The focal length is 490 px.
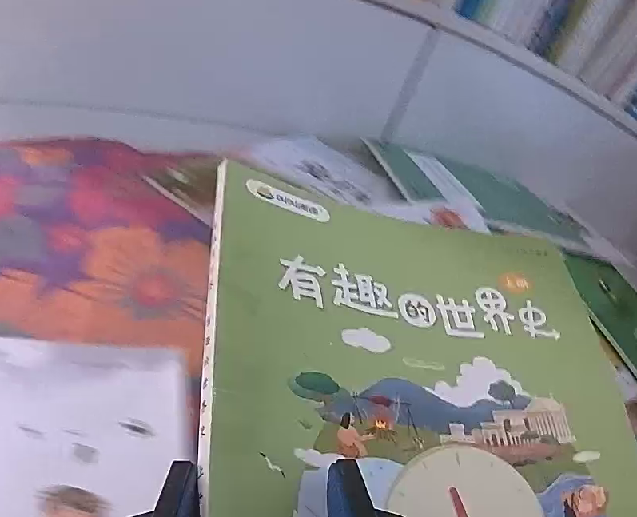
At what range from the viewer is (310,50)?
464mm

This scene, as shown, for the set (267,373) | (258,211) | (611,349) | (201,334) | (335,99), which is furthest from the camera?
(335,99)

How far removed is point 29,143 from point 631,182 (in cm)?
76.7

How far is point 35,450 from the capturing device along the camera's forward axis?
0.586 feet

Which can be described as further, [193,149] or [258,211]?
[193,149]

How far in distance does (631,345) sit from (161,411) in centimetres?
42.3

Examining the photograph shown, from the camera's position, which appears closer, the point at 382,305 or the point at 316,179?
the point at 382,305

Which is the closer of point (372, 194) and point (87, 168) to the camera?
point (87, 168)

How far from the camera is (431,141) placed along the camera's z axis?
0.56 metres

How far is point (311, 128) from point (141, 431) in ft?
1.30

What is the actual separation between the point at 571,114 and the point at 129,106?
20.32 inches

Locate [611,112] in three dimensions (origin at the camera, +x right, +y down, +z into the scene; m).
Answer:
(0.390, -0.210, 0.552)

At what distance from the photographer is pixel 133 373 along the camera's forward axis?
8.95 inches

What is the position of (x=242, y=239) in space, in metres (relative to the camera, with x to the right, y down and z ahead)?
(-0.026, -0.007, 0.168)

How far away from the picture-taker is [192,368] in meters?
0.25

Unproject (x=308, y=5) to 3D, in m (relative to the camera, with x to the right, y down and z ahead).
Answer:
(-0.003, -0.246, 0.430)

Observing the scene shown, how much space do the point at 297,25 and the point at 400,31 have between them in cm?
10.4

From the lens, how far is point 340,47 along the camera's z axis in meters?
0.47

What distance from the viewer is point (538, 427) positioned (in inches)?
6.10

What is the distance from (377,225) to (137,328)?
0.475ft

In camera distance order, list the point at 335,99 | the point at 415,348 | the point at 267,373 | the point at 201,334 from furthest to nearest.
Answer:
the point at 335,99
the point at 201,334
the point at 415,348
the point at 267,373

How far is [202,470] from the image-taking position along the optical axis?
0.11 meters

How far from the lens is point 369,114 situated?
526 millimetres
